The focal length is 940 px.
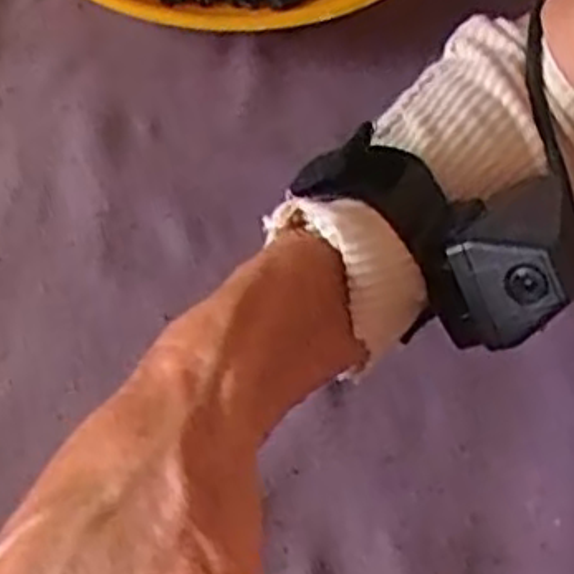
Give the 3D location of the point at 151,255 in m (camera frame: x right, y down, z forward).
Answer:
(-0.062, -0.015, 0.430)

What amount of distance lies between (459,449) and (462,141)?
0.131 metres

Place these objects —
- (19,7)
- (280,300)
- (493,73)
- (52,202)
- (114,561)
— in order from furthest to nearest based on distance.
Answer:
(19,7)
(52,202)
(493,73)
(280,300)
(114,561)

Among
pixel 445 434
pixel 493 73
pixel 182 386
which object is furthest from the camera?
pixel 445 434

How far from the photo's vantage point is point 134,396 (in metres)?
0.224

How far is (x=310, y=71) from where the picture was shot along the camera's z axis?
51.6 cm

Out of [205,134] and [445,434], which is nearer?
[445,434]

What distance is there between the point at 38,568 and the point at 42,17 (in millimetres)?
406

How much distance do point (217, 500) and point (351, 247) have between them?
8.5 cm

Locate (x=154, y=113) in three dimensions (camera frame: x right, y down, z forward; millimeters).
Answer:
(-68, -90, 480)

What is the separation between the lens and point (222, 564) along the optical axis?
200 millimetres

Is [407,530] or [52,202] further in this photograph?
[52,202]

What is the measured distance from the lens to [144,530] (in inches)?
7.89

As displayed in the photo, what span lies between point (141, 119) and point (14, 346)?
0.464 feet

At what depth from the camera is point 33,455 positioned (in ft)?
1.217

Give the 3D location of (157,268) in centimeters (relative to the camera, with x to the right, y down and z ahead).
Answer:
(-5.9, -0.8, 42.6)

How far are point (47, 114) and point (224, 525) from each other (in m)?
0.326

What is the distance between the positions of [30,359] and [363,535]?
0.500 ft

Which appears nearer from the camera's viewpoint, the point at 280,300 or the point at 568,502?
the point at 280,300

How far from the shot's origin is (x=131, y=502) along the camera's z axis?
204mm

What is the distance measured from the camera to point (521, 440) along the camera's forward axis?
1.253ft

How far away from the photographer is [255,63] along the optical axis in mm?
516

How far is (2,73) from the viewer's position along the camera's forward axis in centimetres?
49.2
